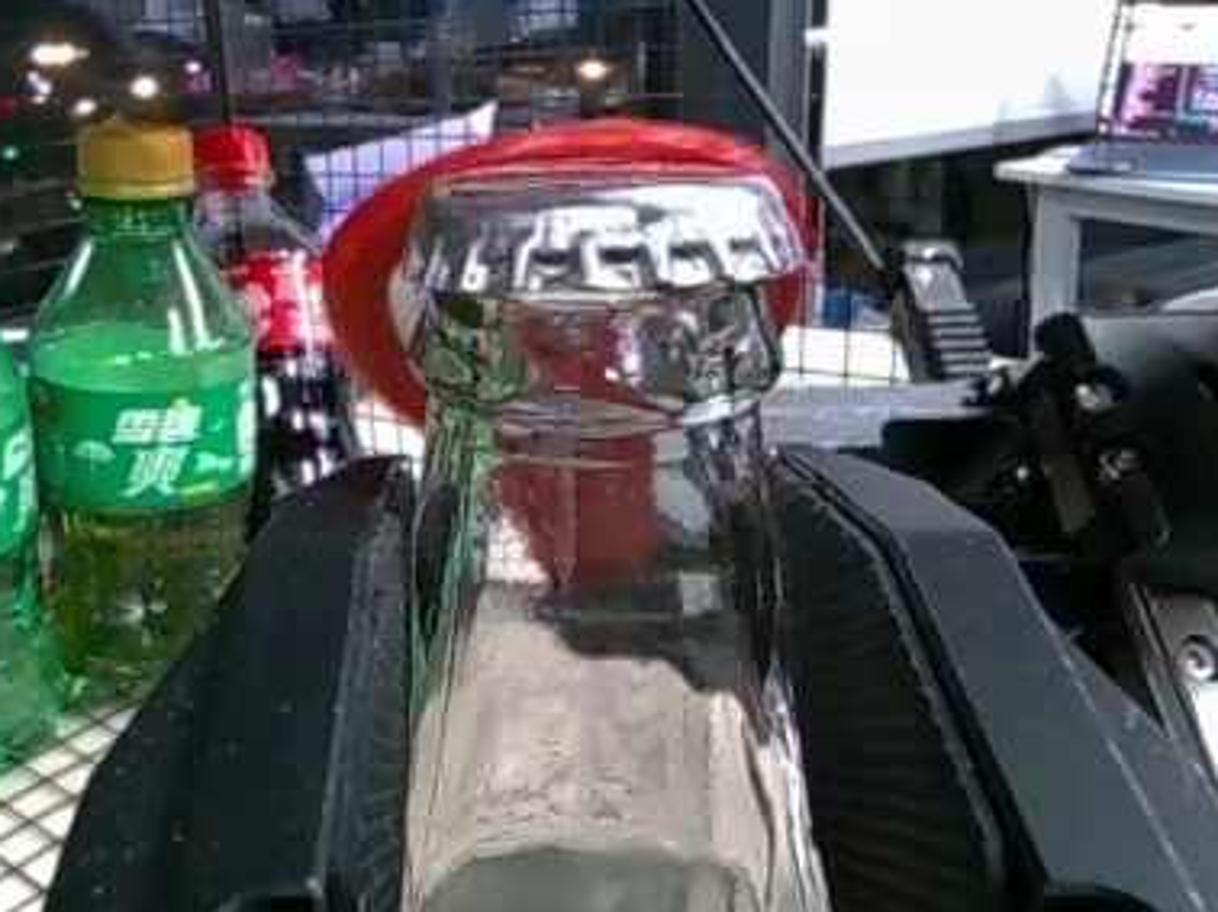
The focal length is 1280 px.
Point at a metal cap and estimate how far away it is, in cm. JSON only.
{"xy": [559, 233], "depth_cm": 8.4}
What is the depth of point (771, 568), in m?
0.093
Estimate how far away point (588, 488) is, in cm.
8.9
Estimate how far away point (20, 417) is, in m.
0.321
